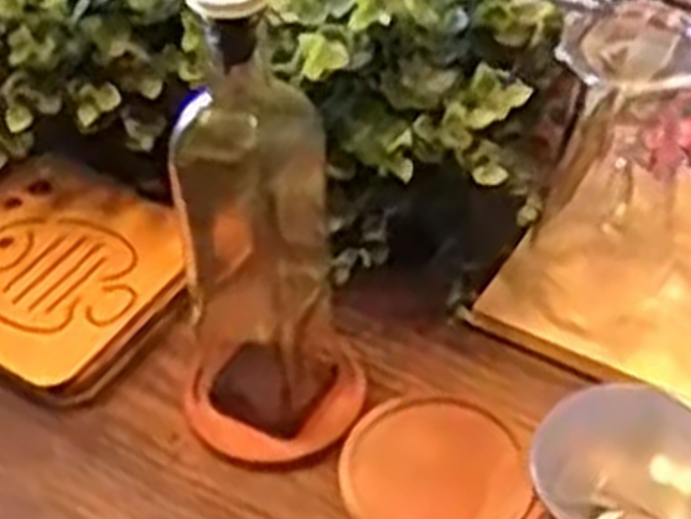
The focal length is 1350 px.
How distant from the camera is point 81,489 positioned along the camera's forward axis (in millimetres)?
707

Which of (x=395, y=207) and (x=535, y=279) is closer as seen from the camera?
(x=395, y=207)

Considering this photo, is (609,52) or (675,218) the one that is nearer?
(609,52)

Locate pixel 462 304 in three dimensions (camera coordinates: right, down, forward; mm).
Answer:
(64, 25, 744)

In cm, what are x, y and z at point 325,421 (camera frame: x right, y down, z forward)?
(-1.1, 8.7, 72.8)

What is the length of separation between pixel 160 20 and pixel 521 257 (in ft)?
0.817

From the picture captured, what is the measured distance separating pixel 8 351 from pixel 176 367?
9.5cm

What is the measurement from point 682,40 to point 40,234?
1.271 ft

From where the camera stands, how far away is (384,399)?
2.399 feet

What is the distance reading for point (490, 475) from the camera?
0.679m

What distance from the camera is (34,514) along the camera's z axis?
0.695 meters

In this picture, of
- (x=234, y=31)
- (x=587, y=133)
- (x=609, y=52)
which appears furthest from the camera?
(x=587, y=133)

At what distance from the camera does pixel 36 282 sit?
77.9 cm

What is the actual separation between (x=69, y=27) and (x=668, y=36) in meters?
0.315

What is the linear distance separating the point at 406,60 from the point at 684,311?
0.208 meters

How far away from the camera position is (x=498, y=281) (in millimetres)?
794

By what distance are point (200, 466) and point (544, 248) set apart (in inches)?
9.35

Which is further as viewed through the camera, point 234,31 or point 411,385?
point 411,385

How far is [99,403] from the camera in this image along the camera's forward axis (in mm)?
744

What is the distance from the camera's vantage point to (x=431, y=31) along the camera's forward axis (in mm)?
675

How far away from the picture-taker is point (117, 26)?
0.725 meters

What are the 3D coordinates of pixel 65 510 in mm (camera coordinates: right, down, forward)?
(-145, 131, 698)

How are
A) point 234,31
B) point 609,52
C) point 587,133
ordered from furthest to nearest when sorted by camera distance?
point 587,133 → point 609,52 → point 234,31
